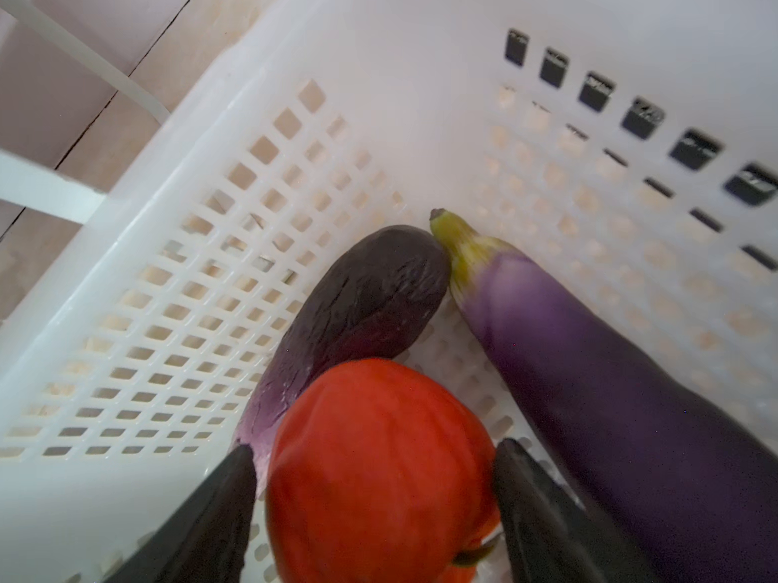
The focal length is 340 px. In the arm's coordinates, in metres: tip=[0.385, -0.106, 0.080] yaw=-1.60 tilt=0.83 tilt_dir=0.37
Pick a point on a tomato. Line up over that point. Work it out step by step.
Tomato: pixel (382, 461)
Where the gripper would land: (369, 460)
Error right in the picture ≈ 0.010 m
Error up in the picture ≈ 0.003 m
Picture right, in the arm's axes = (cos(yaw), sin(yaw)) = (cos(-1.60), sin(-1.60)) = (-0.029, -1.000)
Picture up, in the arm's axes = (-sin(yaw), cos(yaw)) = (1.000, -0.029)
Move = error right × picture right + error up × picture up = 0.010 × (-0.029, -1.000) + 0.003 × (1.000, -0.029) = (0.003, -0.010) m
New position = tip + move = (0.385, -0.106) + (0.003, -0.010) = (0.388, -0.116) m
Length of the move = √(0.003² + (-0.010)²) = 0.010 m
Lined up to begin with (within 0.02 m)? 0.010 < 0.02, so yes
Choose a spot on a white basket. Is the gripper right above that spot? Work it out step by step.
White basket: pixel (368, 114)
Where the gripper would land: (369, 460)
Error right in the picture ≈ 0.004 m
Error up in the picture ≈ 0.098 m
Picture right, in the arm's axes = (cos(yaw), sin(yaw)) = (cos(-1.60), sin(-1.60)) = (-0.029, -1.000)
Picture up, in the arm's axes = (-sin(yaw), cos(yaw)) = (1.000, -0.029)
Move = error right × picture right + error up × picture up = 0.004 × (-0.029, -1.000) + 0.098 × (1.000, -0.029) = (0.098, -0.007) m
New position = tip + move = (0.385, -0.106) + (0.098, -0.007) = (0.483, -0.113) m
Length of the move = √(0.098² + (-0.007)²) = 0.098 m
Lined up (within 0.02 m)? 0.098 ≥ 0.02, so no
